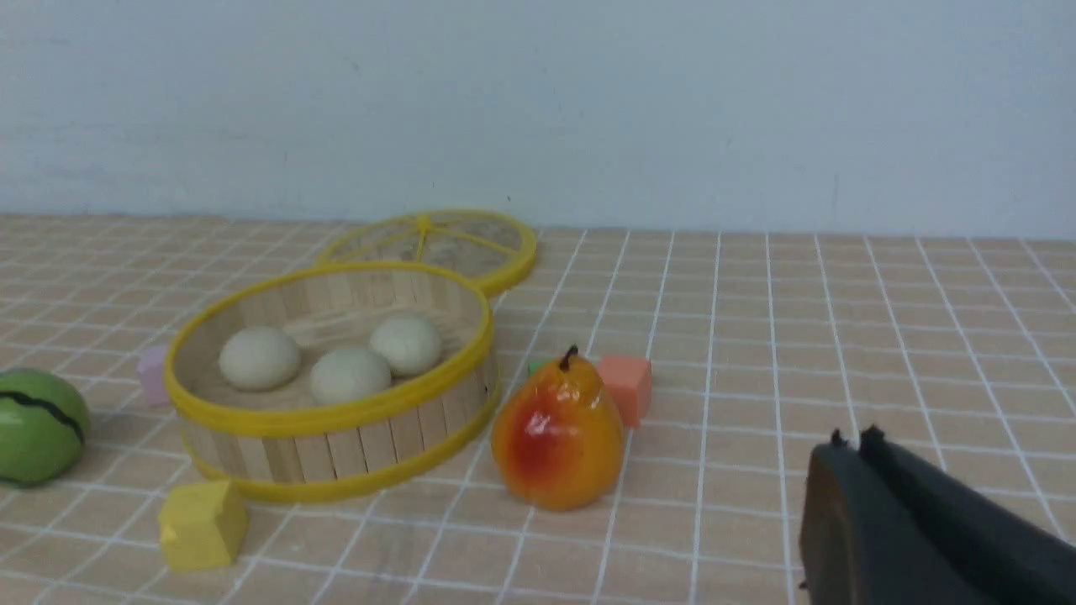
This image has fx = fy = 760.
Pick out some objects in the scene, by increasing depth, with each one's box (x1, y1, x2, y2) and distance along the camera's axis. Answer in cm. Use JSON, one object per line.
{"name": "yellow cube", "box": [158, 481, 248, 571], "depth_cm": 42.2}
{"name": "orange pear", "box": [491, 345, 625, 511], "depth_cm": 42.7}
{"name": "round wooden box", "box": [165, 261, 500, 502], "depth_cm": 45.9}
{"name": "green ball", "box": [0, 369, 90, 485], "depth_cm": 47.9}
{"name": "white egg", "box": [309, 346, 392, 406], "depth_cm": 49.6}
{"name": "pink block", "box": [598, 355, 652, 429], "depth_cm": 51.6}
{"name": "white egg", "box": [219, 326, 302, 392], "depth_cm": 52.8}
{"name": "white egg", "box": [369, 313, 442, 377], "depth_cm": 54.2}
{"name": "pink block", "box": [138, 345, 171, 406], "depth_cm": 60.1}
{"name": "round yellow lid", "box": [317, 209, 536, 297], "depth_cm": 75.0}

